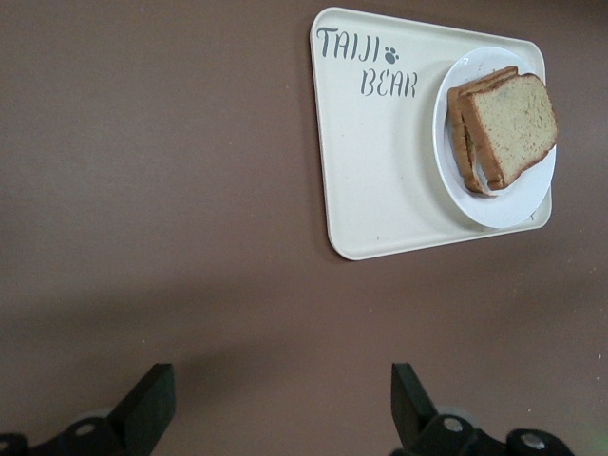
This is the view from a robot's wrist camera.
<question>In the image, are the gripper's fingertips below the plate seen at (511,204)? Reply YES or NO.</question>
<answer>YES.</answer>
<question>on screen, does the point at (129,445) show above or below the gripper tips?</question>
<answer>Below.</answer>
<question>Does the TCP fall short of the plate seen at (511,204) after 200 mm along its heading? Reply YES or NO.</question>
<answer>YES.</answer>
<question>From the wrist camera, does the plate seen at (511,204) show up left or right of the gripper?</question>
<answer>Right.</answer>
